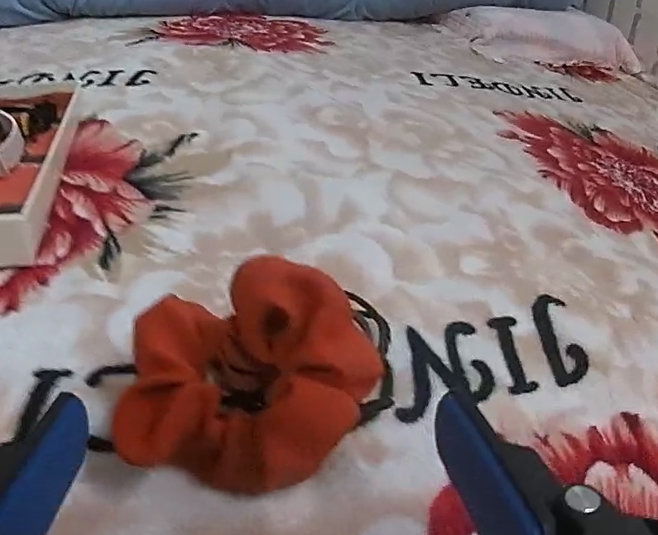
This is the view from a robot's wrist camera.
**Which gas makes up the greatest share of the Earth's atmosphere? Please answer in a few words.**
Nitrogen gas

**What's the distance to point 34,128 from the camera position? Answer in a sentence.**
The distance between the lens and point 34,128 is 0.365 m.

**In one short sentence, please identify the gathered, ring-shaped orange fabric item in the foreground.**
It is a scrunchie, used for tying hair.

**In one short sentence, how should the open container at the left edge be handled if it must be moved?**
It should be kept level and lifted gently so that its contents do not spill.

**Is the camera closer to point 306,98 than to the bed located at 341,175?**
No

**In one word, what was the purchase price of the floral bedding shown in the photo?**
Indeterminable

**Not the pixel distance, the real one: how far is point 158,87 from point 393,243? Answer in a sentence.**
The distance from point 158,87 to point 393,243 is 0.326 m.

